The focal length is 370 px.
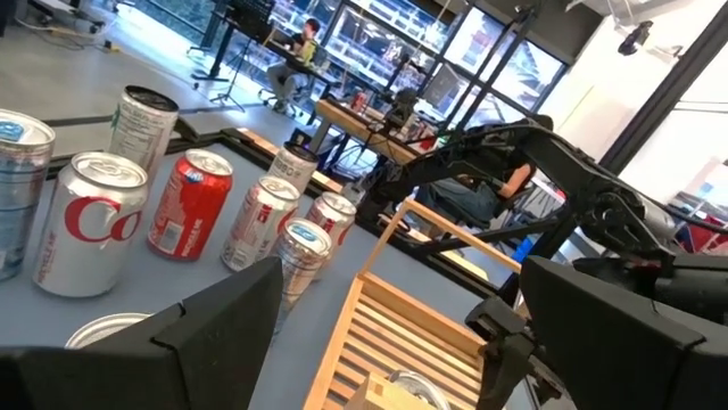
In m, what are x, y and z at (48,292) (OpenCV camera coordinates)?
(-0.281, 0.073, 0.320)

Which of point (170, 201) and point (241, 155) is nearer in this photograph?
point (170, 201)

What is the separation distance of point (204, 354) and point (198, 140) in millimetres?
758

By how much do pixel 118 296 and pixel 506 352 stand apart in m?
0.356

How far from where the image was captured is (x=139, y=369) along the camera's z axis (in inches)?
2.00

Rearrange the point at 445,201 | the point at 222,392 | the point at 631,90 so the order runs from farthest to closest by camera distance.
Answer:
the point at 631,90
the point at 445,201
the point at 222,392

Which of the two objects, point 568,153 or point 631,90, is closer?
point 568,153

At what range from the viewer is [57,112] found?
2250 millimetres

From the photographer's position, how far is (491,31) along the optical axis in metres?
3.840

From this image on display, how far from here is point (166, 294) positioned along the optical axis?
38.4 centimetres

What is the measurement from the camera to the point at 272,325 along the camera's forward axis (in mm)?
98

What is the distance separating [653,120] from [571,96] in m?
3.859

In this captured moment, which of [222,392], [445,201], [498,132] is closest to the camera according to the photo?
[222,392]

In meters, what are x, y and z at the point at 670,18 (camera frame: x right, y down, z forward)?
(2.867, -1.800, 3.453)

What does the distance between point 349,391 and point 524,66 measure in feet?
14.429

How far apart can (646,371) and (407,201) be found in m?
0.479

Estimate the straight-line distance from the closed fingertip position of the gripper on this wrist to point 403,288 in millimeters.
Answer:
554

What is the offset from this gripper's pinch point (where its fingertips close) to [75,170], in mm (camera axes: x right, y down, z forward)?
(-241, -50, 178)

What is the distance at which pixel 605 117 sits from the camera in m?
3.709

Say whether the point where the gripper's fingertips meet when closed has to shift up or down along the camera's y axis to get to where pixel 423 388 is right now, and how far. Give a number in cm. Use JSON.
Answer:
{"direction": "down", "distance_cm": 11.7}

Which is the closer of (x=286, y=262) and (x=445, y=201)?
(x=286, y=262)

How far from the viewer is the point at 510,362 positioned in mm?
282

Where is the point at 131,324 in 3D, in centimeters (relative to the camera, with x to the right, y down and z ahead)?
(-12.3, 6.0, 18.9)

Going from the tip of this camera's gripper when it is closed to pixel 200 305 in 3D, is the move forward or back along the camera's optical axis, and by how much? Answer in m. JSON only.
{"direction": "back", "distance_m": 0.036}

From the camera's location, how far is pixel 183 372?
0.061m

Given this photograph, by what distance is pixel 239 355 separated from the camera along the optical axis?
0.080 meters

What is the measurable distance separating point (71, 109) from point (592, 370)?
3.065 m
